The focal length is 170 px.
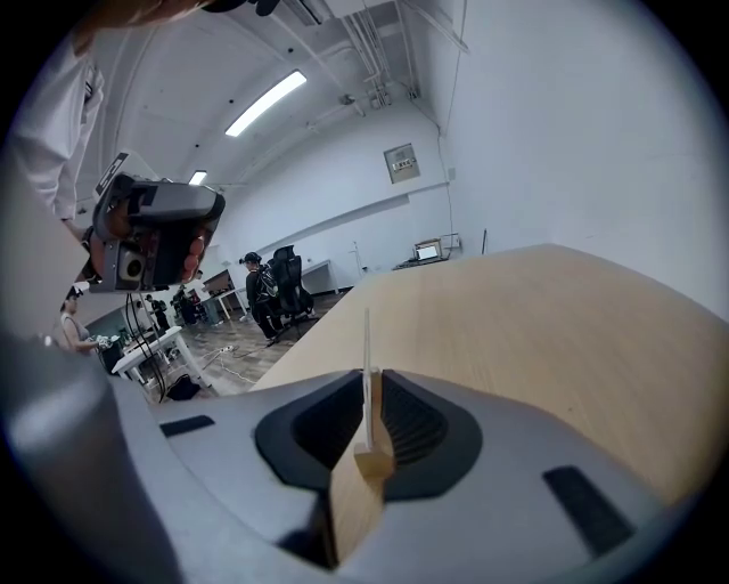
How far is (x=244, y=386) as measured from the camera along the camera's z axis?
57.65 inches

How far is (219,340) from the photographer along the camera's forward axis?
2779mm

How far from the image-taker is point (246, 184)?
304.7 cm

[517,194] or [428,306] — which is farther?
[517,194]

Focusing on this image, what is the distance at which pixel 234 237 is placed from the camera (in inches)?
148.56

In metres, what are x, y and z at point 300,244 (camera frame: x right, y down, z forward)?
(-1.455, -0.904, 3.405)

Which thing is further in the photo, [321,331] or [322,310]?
[322,310]

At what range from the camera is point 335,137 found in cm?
231.5

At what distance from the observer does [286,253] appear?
6.212 feet

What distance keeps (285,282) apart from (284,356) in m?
1.801

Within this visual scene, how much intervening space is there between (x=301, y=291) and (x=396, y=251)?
1.721 m

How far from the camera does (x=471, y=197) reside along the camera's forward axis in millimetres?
1647

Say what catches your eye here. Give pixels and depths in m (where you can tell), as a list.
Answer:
- card [367, 338]
- strip light [264, 102]
- dark chair [285, 286]: 1.980 m
- small tan block [374, 461]

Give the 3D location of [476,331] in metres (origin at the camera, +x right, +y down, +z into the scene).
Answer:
(0.188, 0.077, 0.269)

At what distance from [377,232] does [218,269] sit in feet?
15.911

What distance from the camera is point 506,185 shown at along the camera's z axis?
0.874 metres

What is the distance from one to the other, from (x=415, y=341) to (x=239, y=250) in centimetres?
514.2
